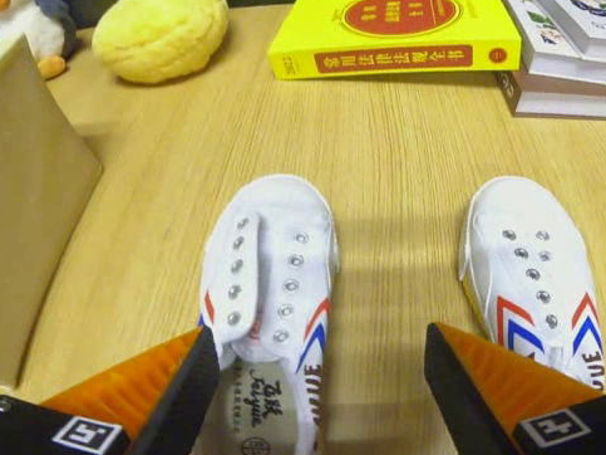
Say which is nearer to the lens: the round light wooden table seen at (379,152) or the small plush penguin seen at (23,13).
The round light wooden table
What is the depth value of the yellow knobbly round cushion seen at (159,28)? Answer in inches.
14.9 inches
How far is the round light wooden table seen at (379,152) from the surface at (147,341)? Answer in inches.
10.2 inches
